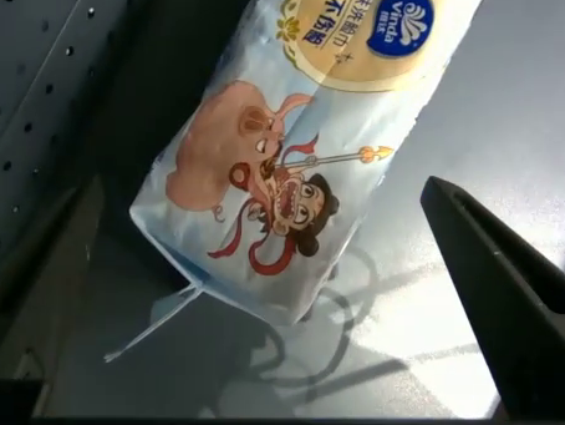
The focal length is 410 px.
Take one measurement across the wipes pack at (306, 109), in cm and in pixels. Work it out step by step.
True size ≈ 7.1 cm
Endpoints: (220, 60), (391, 158)
Size in pixels = sqrt((391 - 220)^2 + (158 - 60)^2) = 197 px
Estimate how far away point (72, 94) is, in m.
0.25
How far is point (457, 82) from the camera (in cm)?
21.8
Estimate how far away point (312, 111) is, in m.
0.13
